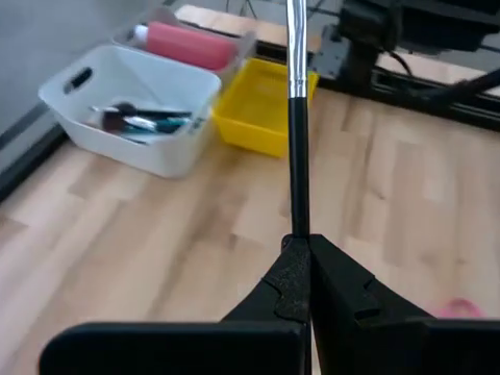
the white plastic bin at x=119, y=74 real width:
21.6 cm
